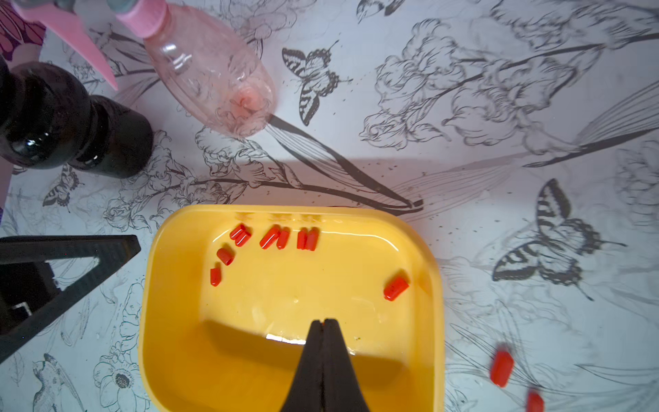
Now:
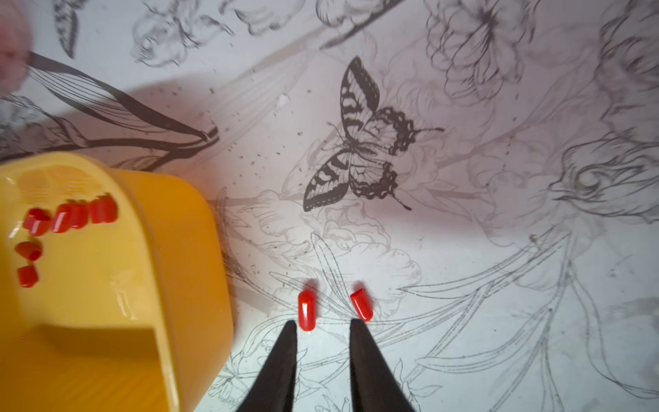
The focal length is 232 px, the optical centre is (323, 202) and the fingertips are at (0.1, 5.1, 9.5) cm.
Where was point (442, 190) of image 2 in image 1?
[623, 291]
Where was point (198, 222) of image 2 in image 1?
[426, 268]
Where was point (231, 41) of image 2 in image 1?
[447, 145]
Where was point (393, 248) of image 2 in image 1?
[574, 329]
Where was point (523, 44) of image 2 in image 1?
out of view
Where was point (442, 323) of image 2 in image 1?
[618, 405]
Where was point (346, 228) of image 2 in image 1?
[531, 302]
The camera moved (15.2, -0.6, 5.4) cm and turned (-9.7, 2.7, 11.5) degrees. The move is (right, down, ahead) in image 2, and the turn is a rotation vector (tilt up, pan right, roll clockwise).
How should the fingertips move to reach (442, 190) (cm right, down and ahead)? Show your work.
Match in image 1: (623, 291)
Lens distortion: small
With the camera's turn undone = (623, 291) rotated by (9.7, -2.7, -11.5) degrees = (595, 191)
Shift in x = 595 - 442 = 153 px
Pixels from centre = 595 - 323 = 272 px
Depth = (focal length * move right - pixels from centre * move ahead) / shift = (232 * 15.2 - 272 * 5.4) / 153 = (3526.4 - 1468.8) / 153 = 2057.6 / 153 = 13.4 cm
Right of the camera = (x - centre x) * depth / focal length = (442 - 323) * 13.4 / 232 = 6.9 cm
Down from the camera = (y - centre y) * depth / focal length = (190 - 202) * 13.4 / 232 = -0.7 cm
From the fingertips = (right, down, depth) - fingertips = (6.9, -0.7, 13.4) - (0.1, 5.1, 9.5) = (6.8, -5.8, 3.9) cm
Would the fingertips close on that exact spot? no
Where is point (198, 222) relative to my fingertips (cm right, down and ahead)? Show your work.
Match in image 1: (426, 268)
Lens distortion: small
With the camera's turn undone = (426, 268) rotated by (9.7, -2.7, -11.5) degrees = (418, 207)
Shift in x = 418 - 198 = 220 px
Pixels from centre = 418 - 323 = 95 px
Depth = (focal length * move right - pixels from centre * move ahead) / shift = (232 * 15.2 - 95 * 5.4) / 220 = (3526.4 - 513) / 220 = 3013.4 / 220 = 13.7 cm
Right of the camera = (x - centre x) * depth / focal length = (198 - 323) * 13.7 / 232 = -7.4 cm
Down from the camera = (y - centre y) * depth / focal length = (222 - 202) * 13.7 / 232 = 1.2 cm
From the fingertips = (right, down, depth) - fingertips = (-7.4, 1.2, 13.7) - (0.1, 5.1, 9.5) = (-7.5, -3.9, 4.2) cm
Would the fingertips close on that exact spot? no
